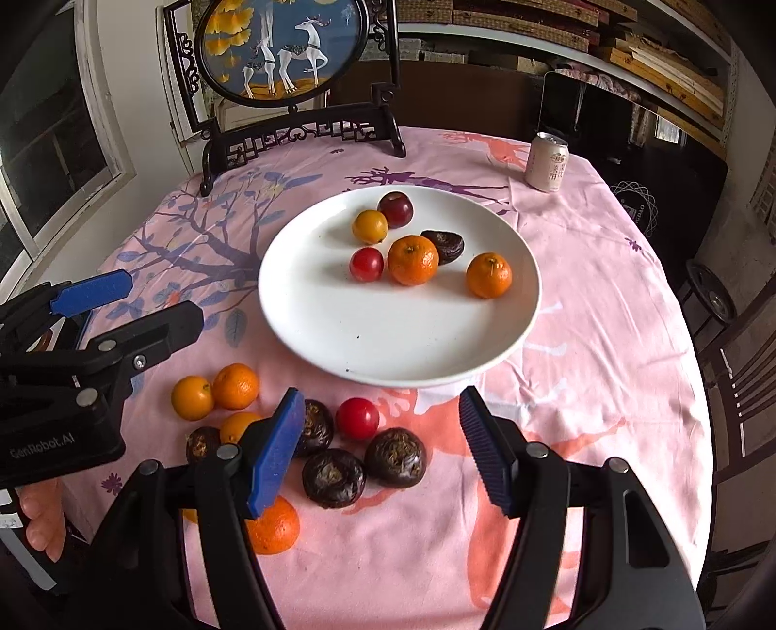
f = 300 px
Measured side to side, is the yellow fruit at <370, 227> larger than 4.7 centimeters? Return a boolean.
false
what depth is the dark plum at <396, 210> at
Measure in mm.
~302 millimeters
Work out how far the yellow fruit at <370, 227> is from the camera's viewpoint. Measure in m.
~0.29 meters
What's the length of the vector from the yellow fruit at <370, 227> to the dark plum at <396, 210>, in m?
~0.04 meters
